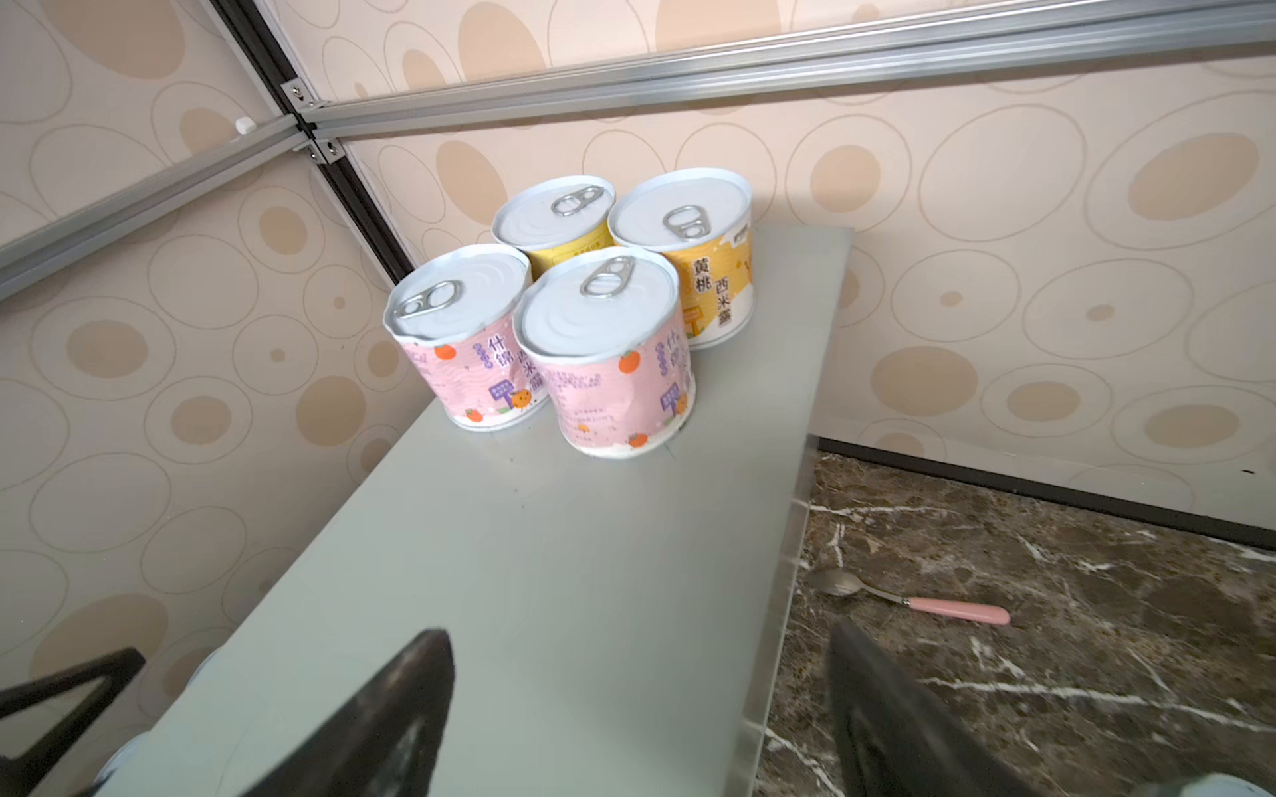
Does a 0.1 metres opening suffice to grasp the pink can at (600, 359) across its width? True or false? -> True.
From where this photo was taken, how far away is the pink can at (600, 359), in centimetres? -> The depth is 17.4 centimetres.
